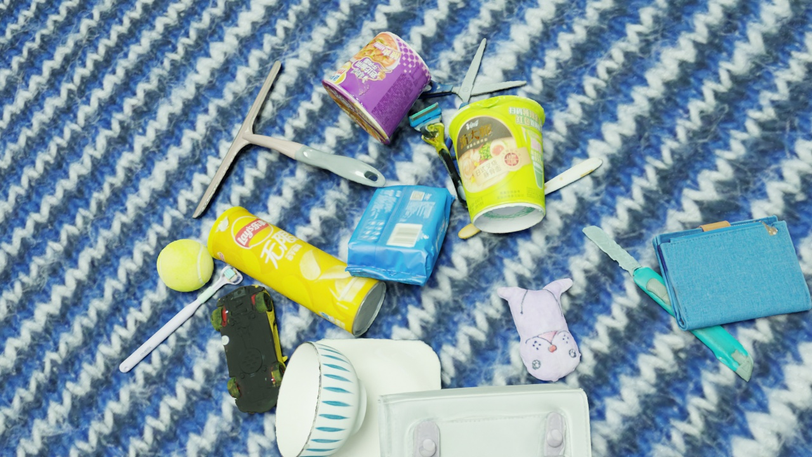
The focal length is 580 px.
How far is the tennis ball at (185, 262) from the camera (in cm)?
72.1
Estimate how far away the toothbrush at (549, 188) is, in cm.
68.5
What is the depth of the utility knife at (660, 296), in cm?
62.3
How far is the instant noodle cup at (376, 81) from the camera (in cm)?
70.9
